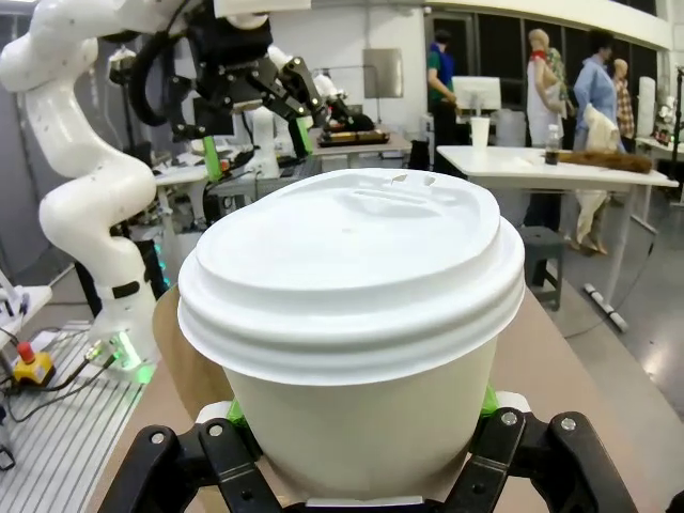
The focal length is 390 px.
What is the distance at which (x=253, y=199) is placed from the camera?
6.789ft

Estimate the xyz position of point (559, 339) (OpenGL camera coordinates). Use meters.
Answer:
(0.319, -0.110, -0.503)

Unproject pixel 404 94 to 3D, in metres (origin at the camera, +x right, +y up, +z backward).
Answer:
(0.964, 2.617, -5.567)

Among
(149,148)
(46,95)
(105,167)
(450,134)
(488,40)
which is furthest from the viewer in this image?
(488,40)

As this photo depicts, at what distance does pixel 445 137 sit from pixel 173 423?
421.6 centimetres

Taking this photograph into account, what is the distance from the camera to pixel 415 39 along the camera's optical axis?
5.208m

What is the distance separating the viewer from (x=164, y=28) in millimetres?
308

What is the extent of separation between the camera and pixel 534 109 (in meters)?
2.530

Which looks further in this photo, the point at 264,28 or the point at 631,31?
the point at 631,31

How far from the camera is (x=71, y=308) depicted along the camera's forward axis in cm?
252.1

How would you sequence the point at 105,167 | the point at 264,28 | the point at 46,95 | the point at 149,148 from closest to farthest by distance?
the point at 264,28, the point at 46,95, the point at 105,167, the point at 149,148

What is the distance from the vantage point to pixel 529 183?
1.457 metres

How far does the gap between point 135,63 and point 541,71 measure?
115.08 inches

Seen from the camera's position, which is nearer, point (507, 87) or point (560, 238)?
point (560, 238)

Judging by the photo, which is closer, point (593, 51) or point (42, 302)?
point (42, 302)

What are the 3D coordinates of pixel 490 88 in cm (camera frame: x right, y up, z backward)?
(179.6, 213.8, -416.0)

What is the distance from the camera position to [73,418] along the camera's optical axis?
0.584 m

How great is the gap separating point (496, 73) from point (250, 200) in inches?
201.27

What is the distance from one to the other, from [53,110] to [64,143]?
0.064m

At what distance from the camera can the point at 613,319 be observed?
1.891 meters

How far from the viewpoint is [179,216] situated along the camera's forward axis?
2224 millimetres

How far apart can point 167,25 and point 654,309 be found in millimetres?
2805

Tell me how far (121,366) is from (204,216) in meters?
1.602
